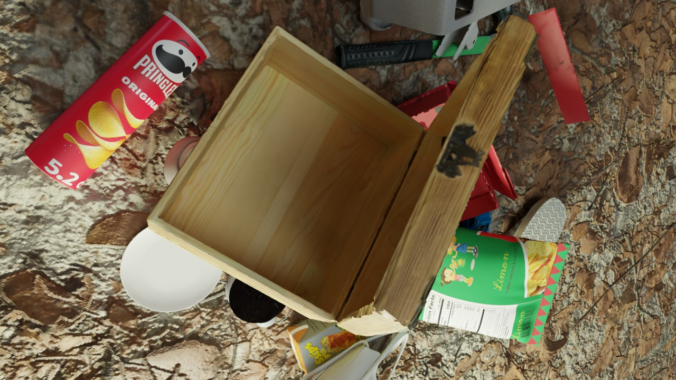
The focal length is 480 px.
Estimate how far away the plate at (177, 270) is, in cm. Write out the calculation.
Opposite edges: (125, 248), (208, 295)
Actual size across the line of sight ≈ 13.0 cm
Apparent size = √((208 - 125)² + (295 - 248)²) = 95 px
Distance = focal length · actual size / apparent size = 480 · 13.0 / 95 = 65.7 cm
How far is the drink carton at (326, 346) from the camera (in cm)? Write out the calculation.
Opposite edges: (304, 372), (363, 336)
Actual size across the line of sight ≈ 11.2 cm
Apparent size = √((363 - 304)² + (372 - 336)²) = 69 px
Distance = focal length · actual size / apparent size = 480 · 11.2 / 69 = 77.9 cm
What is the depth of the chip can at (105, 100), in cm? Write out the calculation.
Opposite edges: (46, 174), (190, 30)
Actual size across the line of sight ≈ 23.6 cm
Apparent size = √((190 - 46)² + (174 - 30)²) = 204 px
Distance = focal length · actual size / apparent size = 480 · 23.6 / 204 = 55.5 cm
